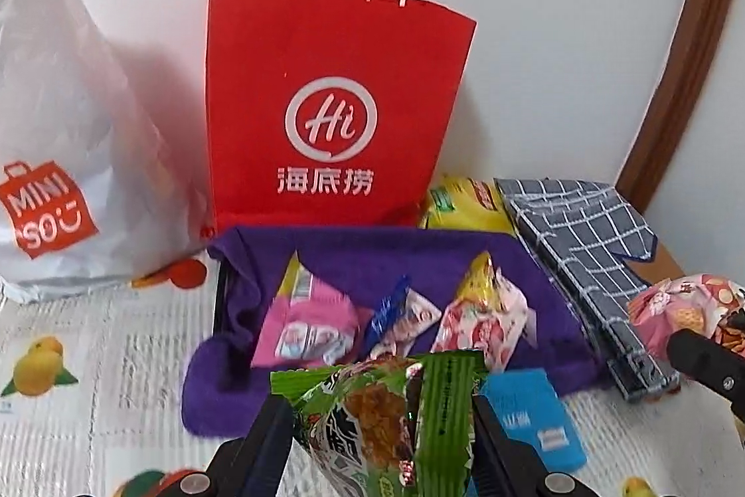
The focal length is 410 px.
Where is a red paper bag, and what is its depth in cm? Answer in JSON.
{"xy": [329, 92], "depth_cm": 32.2}
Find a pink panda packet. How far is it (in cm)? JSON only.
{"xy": [311, 326], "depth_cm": 28.6}
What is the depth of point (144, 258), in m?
0.35
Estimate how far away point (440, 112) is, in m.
0.36
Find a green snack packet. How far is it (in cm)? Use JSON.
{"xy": [384, 428], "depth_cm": 9.4}
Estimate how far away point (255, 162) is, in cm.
35.6
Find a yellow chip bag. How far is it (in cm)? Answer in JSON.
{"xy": [462, 203], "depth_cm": 48.9}
